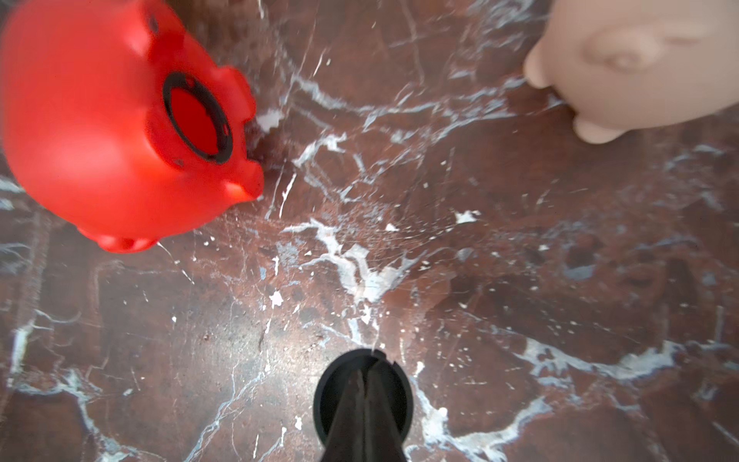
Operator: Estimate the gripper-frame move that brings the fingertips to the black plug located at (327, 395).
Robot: 13 mm left / 4 mm down / 3 mm back.
